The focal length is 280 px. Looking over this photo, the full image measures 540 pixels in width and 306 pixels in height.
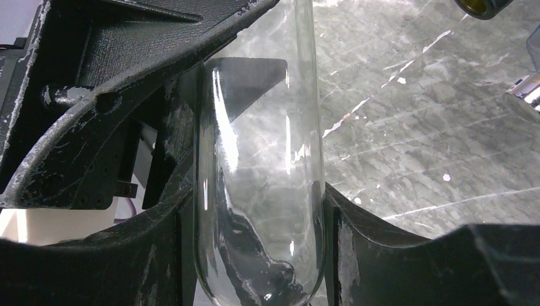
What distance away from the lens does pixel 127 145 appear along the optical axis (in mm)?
161

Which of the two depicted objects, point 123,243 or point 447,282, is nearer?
point 447,282

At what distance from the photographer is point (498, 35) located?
261 mm

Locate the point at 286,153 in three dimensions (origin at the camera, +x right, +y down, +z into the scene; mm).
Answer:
(5, 1, 123)

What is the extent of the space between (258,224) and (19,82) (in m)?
0.095

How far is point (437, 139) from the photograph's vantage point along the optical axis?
287 mm

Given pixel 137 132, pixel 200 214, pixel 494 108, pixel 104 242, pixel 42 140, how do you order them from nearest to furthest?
1. pixel 104 242
2. pixel 42 140
3. pixel 200 214
4. pixel 137 132
5. pixel 494 108

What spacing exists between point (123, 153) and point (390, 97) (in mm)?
266

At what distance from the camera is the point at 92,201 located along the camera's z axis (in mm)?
126

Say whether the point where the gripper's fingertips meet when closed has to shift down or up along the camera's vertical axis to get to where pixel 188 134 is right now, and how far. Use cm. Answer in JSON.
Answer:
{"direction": "up", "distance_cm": 2.9}

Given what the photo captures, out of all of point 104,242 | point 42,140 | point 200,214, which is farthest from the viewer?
point 200,214

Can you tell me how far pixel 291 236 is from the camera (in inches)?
4.51

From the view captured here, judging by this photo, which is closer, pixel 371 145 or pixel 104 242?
pixel 104 242

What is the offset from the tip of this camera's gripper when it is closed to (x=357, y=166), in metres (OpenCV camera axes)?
(0.101, -0.001, 0.171)

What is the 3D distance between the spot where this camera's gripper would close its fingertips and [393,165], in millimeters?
208

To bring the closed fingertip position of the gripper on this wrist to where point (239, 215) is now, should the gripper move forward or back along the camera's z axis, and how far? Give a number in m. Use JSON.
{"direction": "back", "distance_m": 0.034}

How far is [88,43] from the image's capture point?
0.351ft

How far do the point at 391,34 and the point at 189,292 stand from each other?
1.005 ft

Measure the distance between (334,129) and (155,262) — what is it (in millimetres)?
277

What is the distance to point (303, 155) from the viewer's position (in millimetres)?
126

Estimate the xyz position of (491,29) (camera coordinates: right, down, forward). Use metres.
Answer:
(0.208, -0.118, 0.263)

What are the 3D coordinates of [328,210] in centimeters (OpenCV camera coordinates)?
(2.1, 2.3, 10.7)

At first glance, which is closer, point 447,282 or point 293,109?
point 447,282

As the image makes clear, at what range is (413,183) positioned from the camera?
11.77 inches

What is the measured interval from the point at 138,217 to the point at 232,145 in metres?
0.045

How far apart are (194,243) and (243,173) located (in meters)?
0.034

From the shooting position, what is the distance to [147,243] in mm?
72
